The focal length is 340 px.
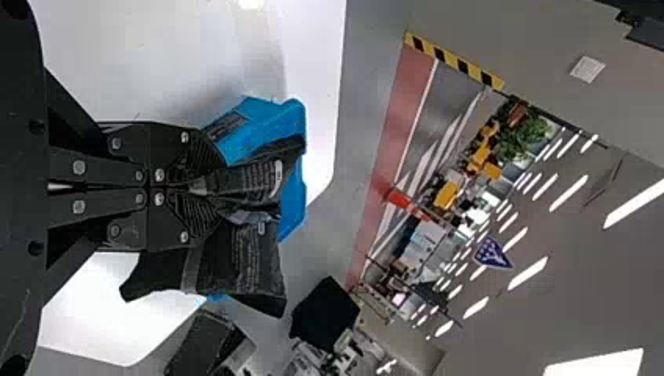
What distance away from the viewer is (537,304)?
4.469 meters

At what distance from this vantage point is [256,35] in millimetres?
413

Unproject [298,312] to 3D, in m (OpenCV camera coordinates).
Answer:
(-0.464, 1.717, 4.611)

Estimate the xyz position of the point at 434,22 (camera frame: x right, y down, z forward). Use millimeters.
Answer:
(700, -1126, 2310)

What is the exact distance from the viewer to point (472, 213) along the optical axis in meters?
9.327

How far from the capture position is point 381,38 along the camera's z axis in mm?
2305

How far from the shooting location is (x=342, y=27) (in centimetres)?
54.3

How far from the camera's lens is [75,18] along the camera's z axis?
264 mm

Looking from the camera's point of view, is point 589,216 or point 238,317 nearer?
point 238,317

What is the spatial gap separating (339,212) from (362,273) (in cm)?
396.8

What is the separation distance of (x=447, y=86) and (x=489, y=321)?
147.25 inches

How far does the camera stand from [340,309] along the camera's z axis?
469.3 cm

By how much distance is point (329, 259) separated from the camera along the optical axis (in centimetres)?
462.2

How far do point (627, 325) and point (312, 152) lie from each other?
3.651 metres

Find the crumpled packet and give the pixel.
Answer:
(241, 262)

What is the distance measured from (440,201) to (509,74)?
6.268 m

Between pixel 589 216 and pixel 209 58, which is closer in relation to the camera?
pixel 209 58

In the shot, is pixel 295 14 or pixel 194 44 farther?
pixel 295 14
